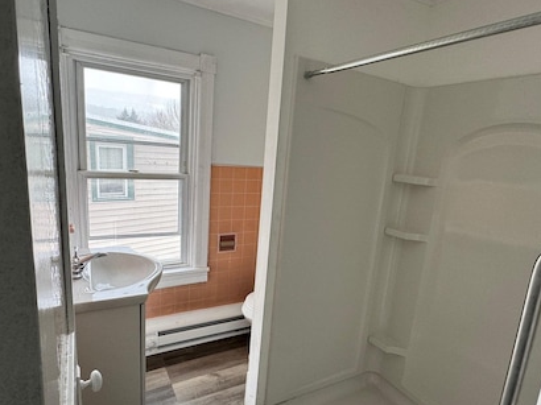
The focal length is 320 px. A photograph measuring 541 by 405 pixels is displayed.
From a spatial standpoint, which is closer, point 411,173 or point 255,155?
point 411,173

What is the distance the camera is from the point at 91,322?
1.15 metres

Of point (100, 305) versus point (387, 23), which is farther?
point (387, 23)

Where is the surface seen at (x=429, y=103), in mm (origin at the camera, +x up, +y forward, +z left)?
(497, 1598, -812)

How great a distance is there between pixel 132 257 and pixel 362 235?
1.23 metres

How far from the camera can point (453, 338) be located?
1.49 metres

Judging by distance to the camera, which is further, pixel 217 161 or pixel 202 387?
pixel 217 161

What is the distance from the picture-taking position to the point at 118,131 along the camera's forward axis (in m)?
1.99

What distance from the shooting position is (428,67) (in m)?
1.64

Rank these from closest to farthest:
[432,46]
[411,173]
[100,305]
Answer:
[432,46] < [100,305] < [411,173]

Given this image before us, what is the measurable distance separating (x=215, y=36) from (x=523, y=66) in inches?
64.6

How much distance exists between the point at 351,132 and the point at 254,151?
914mm

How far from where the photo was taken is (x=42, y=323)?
10.4 inches

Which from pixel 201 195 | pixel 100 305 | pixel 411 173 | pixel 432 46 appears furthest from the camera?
pixel 201 195

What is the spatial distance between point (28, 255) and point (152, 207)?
2046 millimetres

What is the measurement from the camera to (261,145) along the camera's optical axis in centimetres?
232

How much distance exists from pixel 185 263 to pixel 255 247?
0.52m

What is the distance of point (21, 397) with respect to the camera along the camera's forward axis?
227mm

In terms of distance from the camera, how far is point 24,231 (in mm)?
218

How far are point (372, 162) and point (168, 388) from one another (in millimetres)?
1721

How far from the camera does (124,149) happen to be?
202 centimetres

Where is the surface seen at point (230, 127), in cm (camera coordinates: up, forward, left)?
(50, 220, 26)

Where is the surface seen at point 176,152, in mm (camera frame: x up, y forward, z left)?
(318, 2152, 601)
